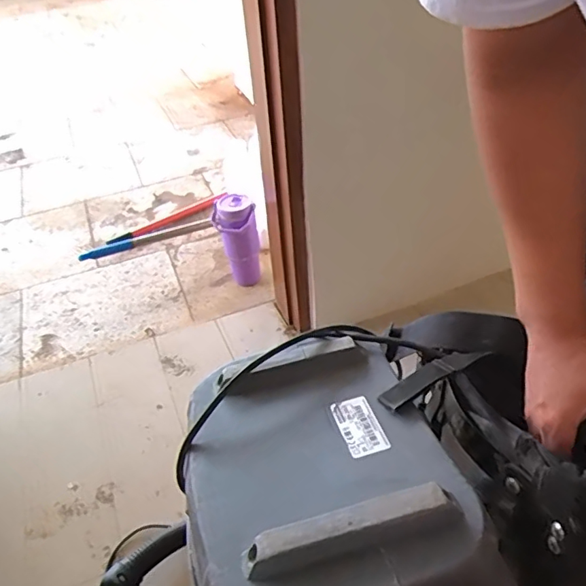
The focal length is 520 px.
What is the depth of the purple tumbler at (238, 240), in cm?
129.4
